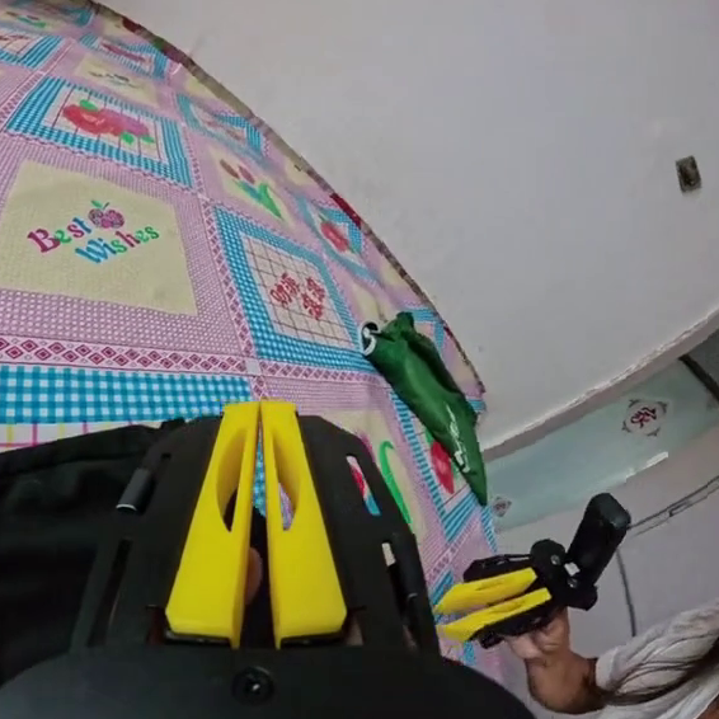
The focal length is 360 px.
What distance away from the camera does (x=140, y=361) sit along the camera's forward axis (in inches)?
8.67

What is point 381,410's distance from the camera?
51.0 centimetres

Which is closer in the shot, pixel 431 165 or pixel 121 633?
pixel 121 633

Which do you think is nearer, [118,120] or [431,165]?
[118,120]

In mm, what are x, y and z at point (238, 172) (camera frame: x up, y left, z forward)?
(354, 203, 595)

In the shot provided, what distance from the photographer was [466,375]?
3.757ft

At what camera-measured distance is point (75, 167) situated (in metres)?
0.264

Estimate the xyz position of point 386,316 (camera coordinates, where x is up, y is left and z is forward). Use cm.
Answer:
(9.2, -6.0, 78.2)

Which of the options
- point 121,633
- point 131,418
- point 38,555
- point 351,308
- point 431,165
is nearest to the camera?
point 121,633

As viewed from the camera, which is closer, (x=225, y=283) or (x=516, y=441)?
(x=225, y=283)

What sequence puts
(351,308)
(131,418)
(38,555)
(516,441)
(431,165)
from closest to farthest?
(38,555) → (131,418) → (351,308) → (431,165) → (516,441)

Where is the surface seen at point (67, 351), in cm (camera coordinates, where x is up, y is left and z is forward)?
(1.1, 18.0, 17.5)

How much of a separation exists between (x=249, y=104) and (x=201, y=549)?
1097mm

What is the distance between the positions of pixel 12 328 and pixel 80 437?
3.35 inches

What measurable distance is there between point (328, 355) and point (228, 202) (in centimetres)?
27.4

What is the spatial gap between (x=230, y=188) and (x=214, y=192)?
2.37 inches

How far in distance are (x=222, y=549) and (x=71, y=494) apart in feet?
0.449

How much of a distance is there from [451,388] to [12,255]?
82.9 cm

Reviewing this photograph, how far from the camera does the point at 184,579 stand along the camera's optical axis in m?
0.056

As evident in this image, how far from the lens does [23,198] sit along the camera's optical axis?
194 millimetres

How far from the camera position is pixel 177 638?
4.7cm

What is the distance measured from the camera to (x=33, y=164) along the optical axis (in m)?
0.218

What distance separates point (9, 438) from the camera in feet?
0.393
